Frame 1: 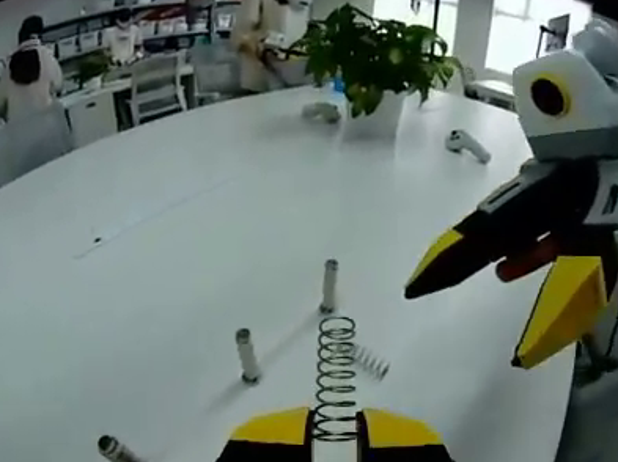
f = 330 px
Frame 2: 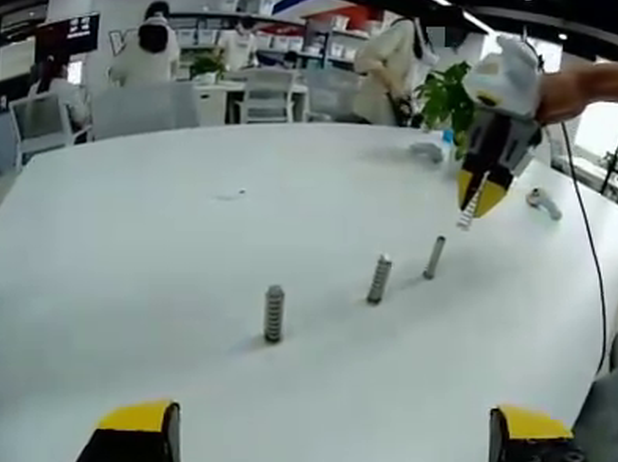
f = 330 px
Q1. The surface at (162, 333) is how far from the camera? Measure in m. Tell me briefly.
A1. 0.281 meters from the camera.

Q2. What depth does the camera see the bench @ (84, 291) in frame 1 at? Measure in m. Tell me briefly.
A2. 0.331 meters from the camera.

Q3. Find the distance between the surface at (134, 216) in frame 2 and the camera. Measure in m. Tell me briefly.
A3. About 0.474 meters from the camera.

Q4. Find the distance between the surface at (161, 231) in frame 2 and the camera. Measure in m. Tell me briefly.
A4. I'd say 0.441 meters.

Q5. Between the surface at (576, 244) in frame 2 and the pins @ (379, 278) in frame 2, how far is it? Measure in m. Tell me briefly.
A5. It's about 0.610 meters.

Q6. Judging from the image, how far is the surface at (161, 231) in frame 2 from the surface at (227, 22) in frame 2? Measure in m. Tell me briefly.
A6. Around 5.511 meters.

